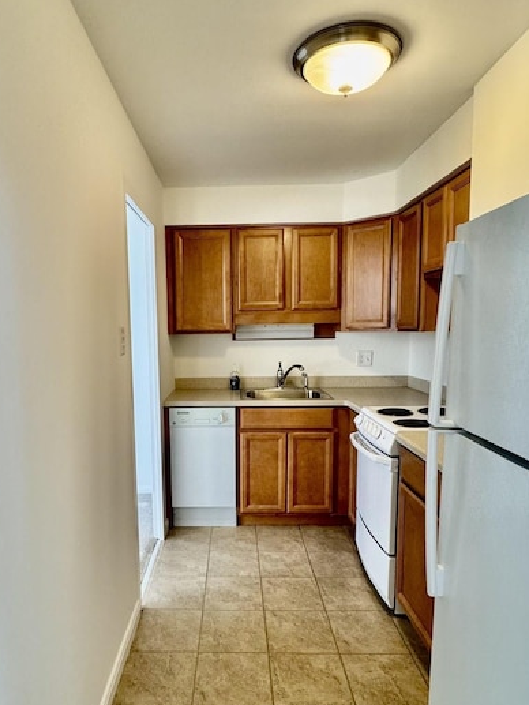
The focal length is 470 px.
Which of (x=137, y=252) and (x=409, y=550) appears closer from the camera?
(x=409, y=550)

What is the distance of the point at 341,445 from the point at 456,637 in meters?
2.14

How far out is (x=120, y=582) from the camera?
1890 mm

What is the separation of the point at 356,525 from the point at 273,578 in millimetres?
630

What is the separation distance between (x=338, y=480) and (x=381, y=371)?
99cm

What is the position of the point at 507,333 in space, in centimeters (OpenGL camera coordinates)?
(47, 3, -97)

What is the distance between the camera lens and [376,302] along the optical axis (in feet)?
11.3

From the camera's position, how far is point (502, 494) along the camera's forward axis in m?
0.96

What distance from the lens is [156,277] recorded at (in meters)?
3.06

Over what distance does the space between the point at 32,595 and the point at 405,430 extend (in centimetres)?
174

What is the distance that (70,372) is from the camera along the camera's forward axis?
1352 mm

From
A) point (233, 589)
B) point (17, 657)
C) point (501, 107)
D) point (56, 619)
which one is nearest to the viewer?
point (17, 657)

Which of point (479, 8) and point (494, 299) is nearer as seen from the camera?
point (494, 299)

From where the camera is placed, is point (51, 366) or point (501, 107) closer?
point (51, 366)

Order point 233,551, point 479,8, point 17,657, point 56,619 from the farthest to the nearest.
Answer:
point 233,551 > point 479,8 > point 56,619 > point 17,657

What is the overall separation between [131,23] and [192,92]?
518 mm

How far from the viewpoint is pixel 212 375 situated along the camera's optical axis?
3793mm

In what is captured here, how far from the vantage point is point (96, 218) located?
1661 millimetres

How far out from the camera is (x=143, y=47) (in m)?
1.75

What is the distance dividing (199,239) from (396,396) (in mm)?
1830

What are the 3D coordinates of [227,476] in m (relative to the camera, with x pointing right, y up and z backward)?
(-0.28, -0.89, -3.25)

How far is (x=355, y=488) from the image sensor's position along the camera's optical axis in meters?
3.09

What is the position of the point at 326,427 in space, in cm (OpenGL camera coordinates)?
(41, -53, -326)
